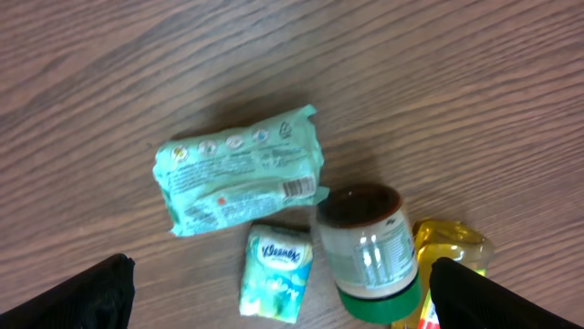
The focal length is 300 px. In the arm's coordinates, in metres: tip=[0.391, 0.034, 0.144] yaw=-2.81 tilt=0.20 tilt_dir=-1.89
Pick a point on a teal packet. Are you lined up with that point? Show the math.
Teal packet: at (235, 174)
Going straight down, the gripper lands at: (269, 164)
Error right in the picture ~ -0.024 m
Error up in the picture ~ -0.006 m
Picture right, in the arm's axes = (cos(yaw), sin(yaw)) = (cos(-2.81), sin(-2.81)) = (-0.946, -0.326)
Picture up, in the arm's axes = (-sin(yaw), cos(yaw)) = (0.326, -0.946)
Move = error right * picture right + error up * picture up = -0.024 * (-0.946, -0.326) + (-0.006) * (0.326, -0.946) = (0.021, 0.014) m
Goal = tip + move = (0.391, 0.034) + (0.021, 0.014) = (0.412, 0.048) m
Length of the move = sqrt(0.021**2 + 0.014**2) = 0.025 m
Lined up (within 0.02 m)? 0.025 >= 0.02, so no
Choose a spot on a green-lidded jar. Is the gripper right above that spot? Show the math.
Green-lidded jar: at (363, 225)
Going straight down, the gripper lands at: (269, 164)
Error right in the picture ~ 0.059 m
Error up in the picture ~ -0.031 m
Picture right, in the arm's axes = (cos(yaw), sin(yaw)) = (cos(-2.81), sin(-2.81)) = (-0.946, -0.326)
Picture up, in the arm's axes = (-sin(yaw), cos(yaw)) = (0.326, -0.946)
Move = error right * picture right + error up * picture up = 0.059 * (-0.946, -0.326) + (-0.031) * (0.326, -0.946) = (-0.066, 0.010) m
Goal = tip + move = (0.391, 0.034) + (-0.066, 0.010) = (0.325, 0.044) m
Length of the move = sqrt((-0.066)**2 + 0.010**2) = 0.067 m
Lined up (within 0.02 m)? 0.067 >= 0.02, so no
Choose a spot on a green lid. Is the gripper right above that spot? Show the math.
Green lid: at (381, 311)
Going straight down, the gripper lands at: (269, 164)
Error right in the picture ~ 0.076 m
Error up in the picture ~ -0.098 m
Picture right, in the arm's axes = (cos(yaw), sin(yaw)) = (cos(-2.81), sin(-2.81)) = (-0.946, -0.326)
Picture up, in the arm's axes = (-sin(yaw), cos(yaw)) = (0.326, -0.946)
Move = error right * picture right + error up * picture up = 0.076 * (-0.946, -0.326) + (-0.098) * (0.326, -0.946) = (-0.104, 0.068) m
Goal = tip + move = (0.391, 0.034) + (-0.104, 0.068) = (0.287, 0.102) m
Length of the move = sqrt((-0.104)**2 + 0.068**2) = 0.124 m
Lined up (within 0.02 m)? 0.124 >= 0.02, so no
